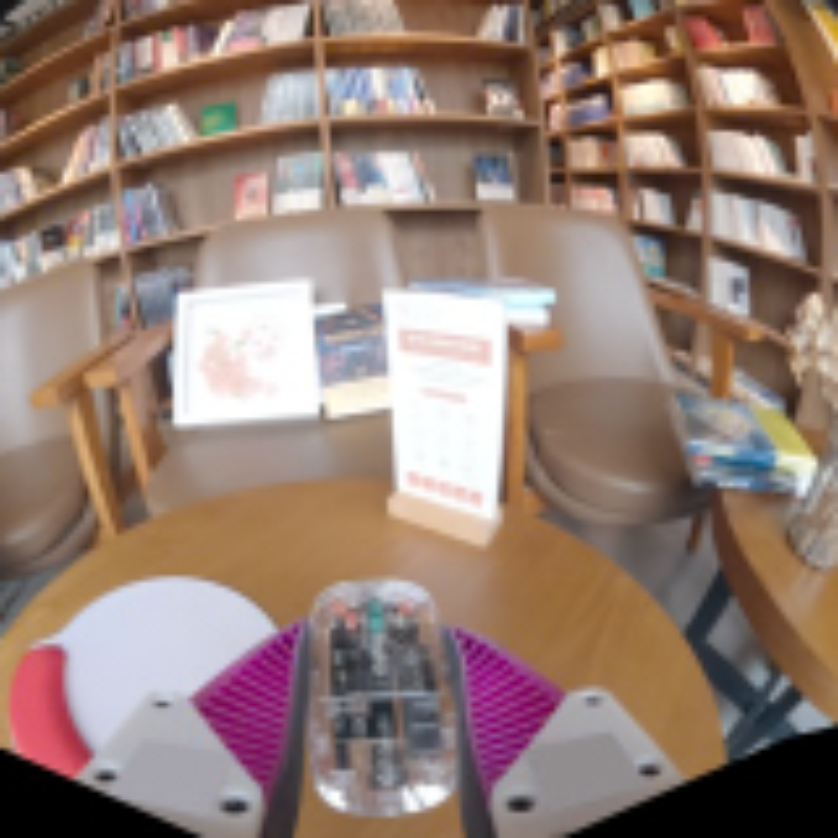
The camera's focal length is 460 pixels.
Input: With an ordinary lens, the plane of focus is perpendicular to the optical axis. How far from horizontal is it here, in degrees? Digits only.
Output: 64
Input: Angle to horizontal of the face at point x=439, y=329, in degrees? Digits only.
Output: 89
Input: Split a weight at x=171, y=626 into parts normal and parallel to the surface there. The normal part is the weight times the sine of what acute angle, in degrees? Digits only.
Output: 90
